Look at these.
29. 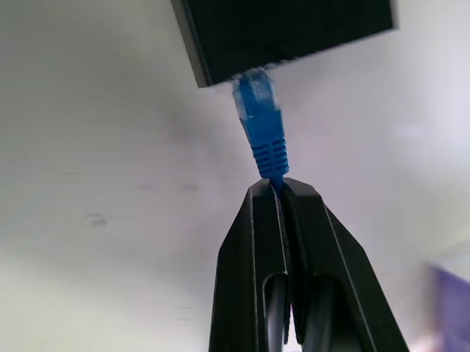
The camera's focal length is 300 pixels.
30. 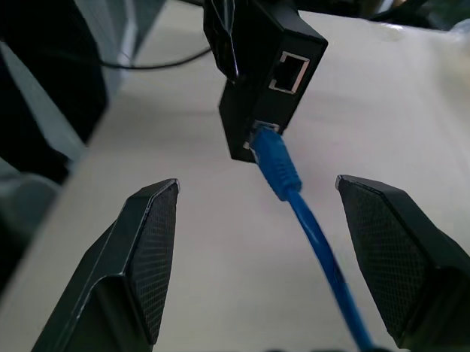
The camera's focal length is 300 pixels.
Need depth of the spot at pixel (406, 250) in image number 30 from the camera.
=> Looks like 6.6 cm.
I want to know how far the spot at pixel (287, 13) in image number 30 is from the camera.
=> The spot at pixel (287, 13) in image number 30 sits about 12.7 cm away.
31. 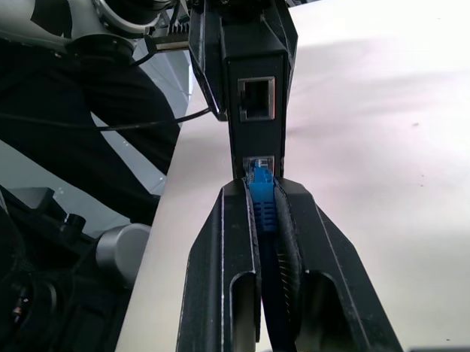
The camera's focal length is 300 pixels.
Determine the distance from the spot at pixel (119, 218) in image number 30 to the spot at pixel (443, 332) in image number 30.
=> Looks like 7.6 cm.
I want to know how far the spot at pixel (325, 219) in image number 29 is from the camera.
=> I'd say 7.0 cm.
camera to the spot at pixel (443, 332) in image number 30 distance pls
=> Its depth is about 6.2 cm.
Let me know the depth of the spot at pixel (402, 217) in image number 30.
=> Depth: 6.9 cm.
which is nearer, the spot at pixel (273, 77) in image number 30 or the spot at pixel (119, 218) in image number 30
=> The spot at pixel (119, 218) in image number 30 sits closer.
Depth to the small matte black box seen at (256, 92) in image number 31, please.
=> 10.0 cm.
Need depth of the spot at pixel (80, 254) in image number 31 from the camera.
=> That's 34.3 cm.
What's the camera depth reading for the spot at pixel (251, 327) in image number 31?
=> I'd estimate 6.1 cm.
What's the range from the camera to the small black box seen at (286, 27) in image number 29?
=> Its depth is about 7.0 cm.
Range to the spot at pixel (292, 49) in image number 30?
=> It's about 11.4 cm away.
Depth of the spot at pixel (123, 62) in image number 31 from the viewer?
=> About 28.9 cm.
